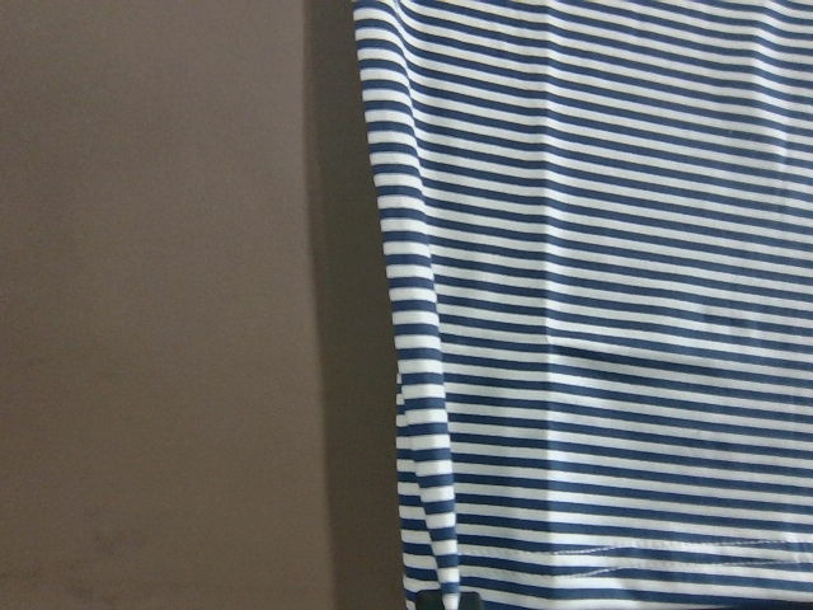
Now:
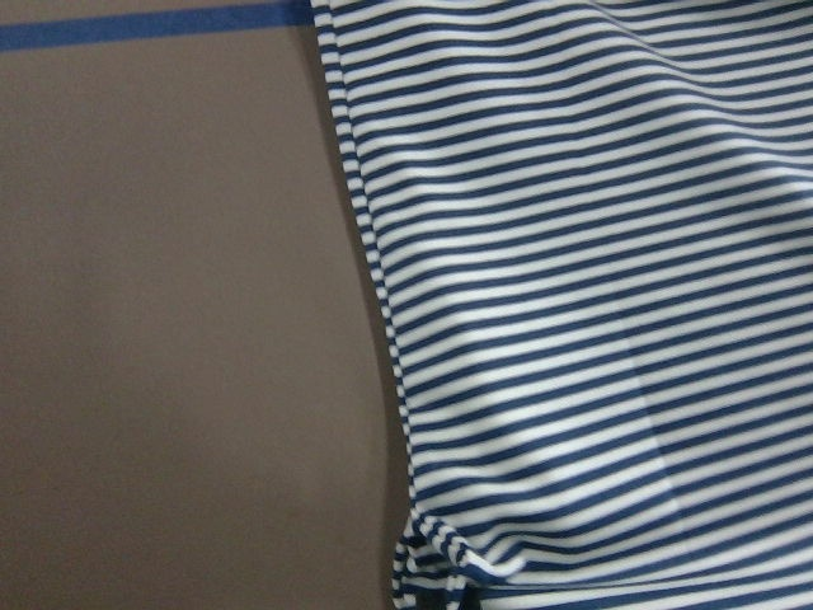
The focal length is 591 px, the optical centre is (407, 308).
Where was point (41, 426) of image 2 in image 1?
out of view
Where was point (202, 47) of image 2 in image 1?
out of view
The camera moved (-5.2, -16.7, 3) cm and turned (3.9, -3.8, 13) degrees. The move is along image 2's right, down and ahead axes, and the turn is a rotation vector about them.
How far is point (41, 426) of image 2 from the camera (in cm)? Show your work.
Same point in image 1: out of view, so can't triangulate
Depth: about 18.4 cm
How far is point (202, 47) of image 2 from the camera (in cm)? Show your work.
Same point in image 1: out of view, so can't triangulate
Depth: about 21.1 cm
